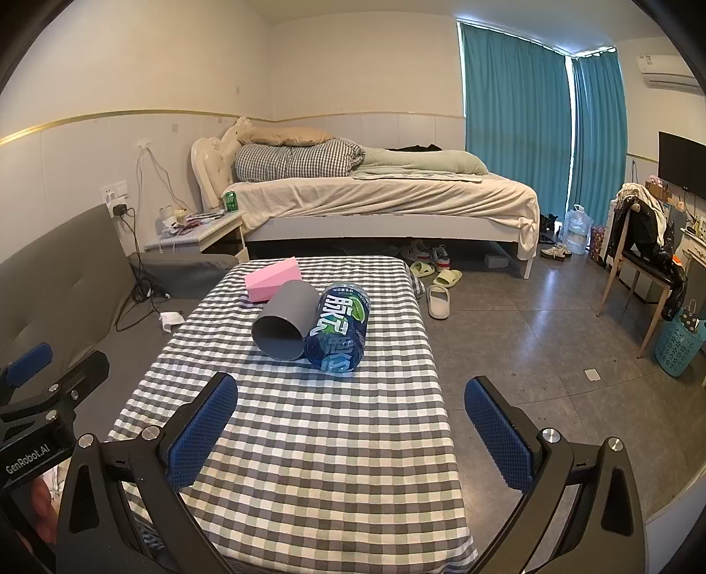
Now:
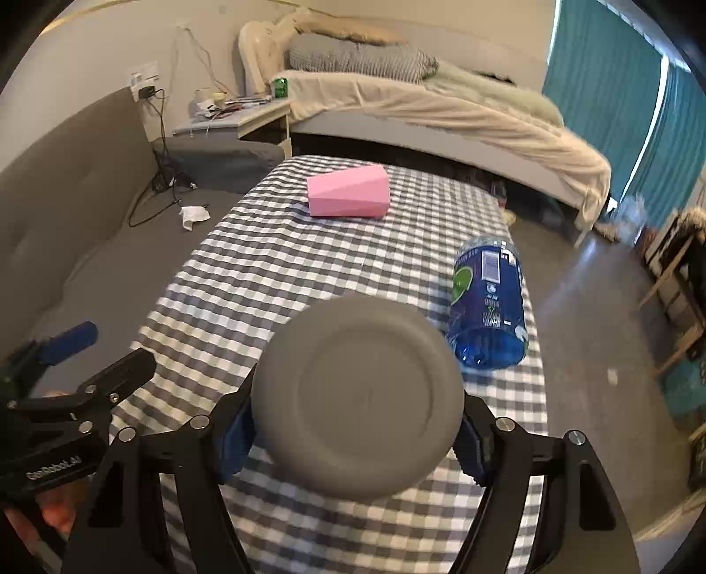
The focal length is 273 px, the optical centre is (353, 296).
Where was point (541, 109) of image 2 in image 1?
[463, 163]
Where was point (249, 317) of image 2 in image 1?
[212, 366]
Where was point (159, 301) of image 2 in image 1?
[153, 365]
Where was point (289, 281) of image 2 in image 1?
[238, 344]
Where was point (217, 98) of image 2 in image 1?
[179, 215]
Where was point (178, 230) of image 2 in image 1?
[159, 333]
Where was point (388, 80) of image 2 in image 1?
[320, 179]
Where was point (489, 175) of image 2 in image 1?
[428, 242]
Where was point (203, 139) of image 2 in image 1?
[170, 253]
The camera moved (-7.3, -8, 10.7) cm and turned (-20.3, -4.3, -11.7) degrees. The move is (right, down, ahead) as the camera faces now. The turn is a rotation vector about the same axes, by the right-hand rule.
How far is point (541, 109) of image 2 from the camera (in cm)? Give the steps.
Same point in image 1: (463, 163)
Lens distortion: too large to triangulate
Estimated depth ≈ 114.7 cm
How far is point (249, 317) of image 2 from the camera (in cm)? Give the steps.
Same point in image 1: (212, 366)
Lens distortion: too large to triangulate
Estimated depth ≈ 23.1 cm
